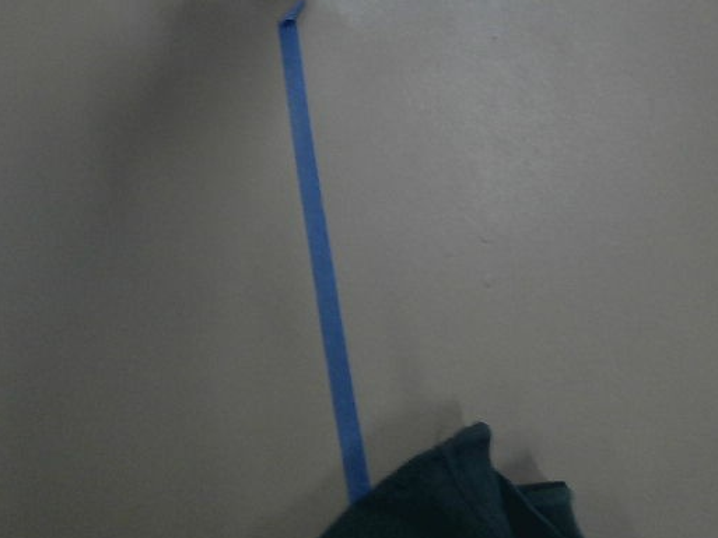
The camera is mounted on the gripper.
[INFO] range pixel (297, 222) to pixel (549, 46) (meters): 0.161
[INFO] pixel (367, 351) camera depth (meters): 0.294
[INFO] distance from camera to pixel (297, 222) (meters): 0.310
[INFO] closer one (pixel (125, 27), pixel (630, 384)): pixel (630, 384)
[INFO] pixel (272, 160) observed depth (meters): 0.319
